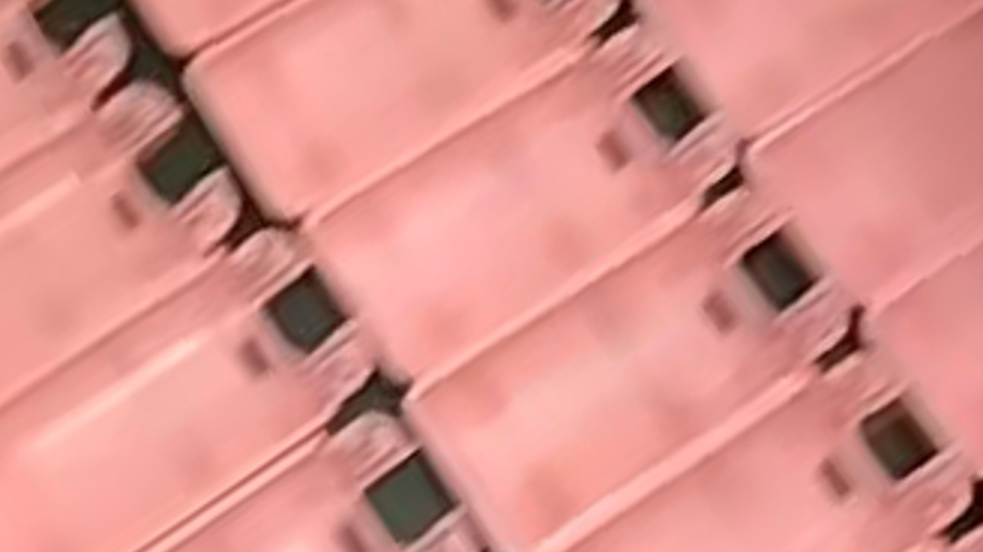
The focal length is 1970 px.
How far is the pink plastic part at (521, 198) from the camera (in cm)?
44.1
